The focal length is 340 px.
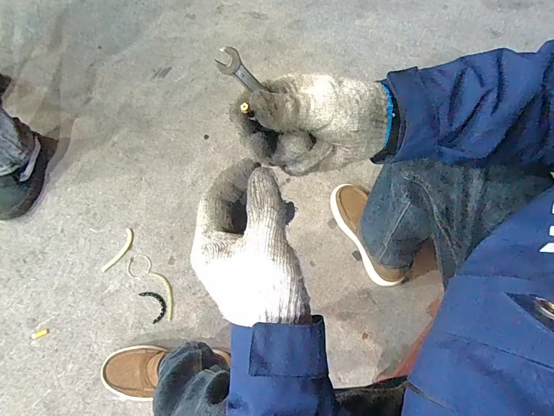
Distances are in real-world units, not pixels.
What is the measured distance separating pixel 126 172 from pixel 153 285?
325mm

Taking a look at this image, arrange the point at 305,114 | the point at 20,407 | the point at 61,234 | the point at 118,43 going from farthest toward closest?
the point at 118,43 > the point at 61,234 > the point at 20,407 > the point at 305,114

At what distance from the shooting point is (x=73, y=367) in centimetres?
75.6

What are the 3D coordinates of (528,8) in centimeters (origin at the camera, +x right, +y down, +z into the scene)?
(85.2, -67.4, 114.3)

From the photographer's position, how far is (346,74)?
3.538 ft

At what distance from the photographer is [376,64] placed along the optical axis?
3.531 ft

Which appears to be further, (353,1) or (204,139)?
(353,1)

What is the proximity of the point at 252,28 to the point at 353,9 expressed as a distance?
35.0 cm

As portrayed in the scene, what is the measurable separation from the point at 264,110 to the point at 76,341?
792mm

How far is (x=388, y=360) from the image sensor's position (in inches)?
30.69

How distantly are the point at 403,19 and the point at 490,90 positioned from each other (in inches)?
39.96

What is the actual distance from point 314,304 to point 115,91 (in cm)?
85.9

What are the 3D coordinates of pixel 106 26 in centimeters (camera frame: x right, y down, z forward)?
(-56.3, -60.0, 111.2)

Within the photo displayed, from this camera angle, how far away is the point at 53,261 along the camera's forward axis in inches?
33.00

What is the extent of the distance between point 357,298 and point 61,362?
0.697 meters

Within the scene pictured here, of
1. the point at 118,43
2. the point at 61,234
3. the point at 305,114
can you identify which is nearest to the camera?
the point at 305,114

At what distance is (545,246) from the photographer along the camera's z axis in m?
0.240

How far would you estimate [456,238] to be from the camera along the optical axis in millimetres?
439

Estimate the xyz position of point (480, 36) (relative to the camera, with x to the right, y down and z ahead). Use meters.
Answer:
(0.670, -0.565, 1.109)

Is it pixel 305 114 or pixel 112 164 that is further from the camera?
pixel 112 164

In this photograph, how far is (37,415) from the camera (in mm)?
715

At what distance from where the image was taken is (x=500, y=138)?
318 mm

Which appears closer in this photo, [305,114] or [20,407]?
[305,114]
